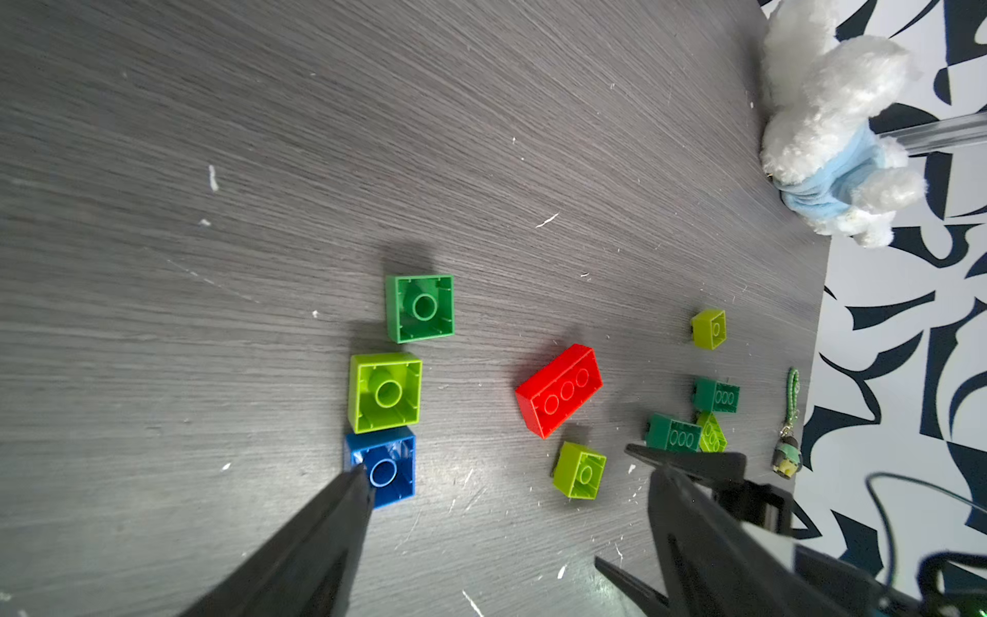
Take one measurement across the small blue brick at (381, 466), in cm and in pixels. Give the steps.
Actual size ≈ 3.6 cm
Edge pixels: (376, 431), (387, 504)
Size in pixels = √((387 − 376)² + (504 − 431)²) = 74 px
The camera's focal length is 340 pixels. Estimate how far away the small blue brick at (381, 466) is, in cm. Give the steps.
Depth = focal length × actual size ÷ size in pixels = 340 × 3.6 ÷ 74 = 16.5 cm
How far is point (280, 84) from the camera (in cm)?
15.6
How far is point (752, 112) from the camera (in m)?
0.42
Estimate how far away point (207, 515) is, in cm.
15.3
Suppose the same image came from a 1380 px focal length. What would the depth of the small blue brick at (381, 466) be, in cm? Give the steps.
Depth = focal length × actual size ÷ size in pixels = 1380 × 3.6 ÷ 74 = 67.1 cm
